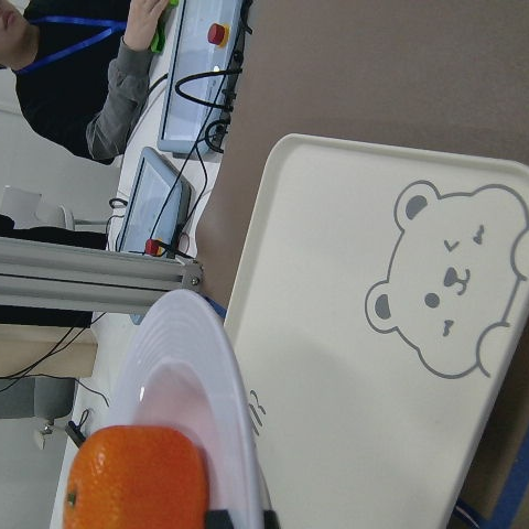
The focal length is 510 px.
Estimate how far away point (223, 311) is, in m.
0.535
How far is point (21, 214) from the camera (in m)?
2.011
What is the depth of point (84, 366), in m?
1.248
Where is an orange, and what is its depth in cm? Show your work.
Location: (137, 476)
Edges: (68, 477), (205, 477)
Apparent span = 205 - 68 = 137 px
True span: about 4.9 cm
Depth = focal length * true span / apparent span = 510 * 4.9 / 137 = 18.2 cm
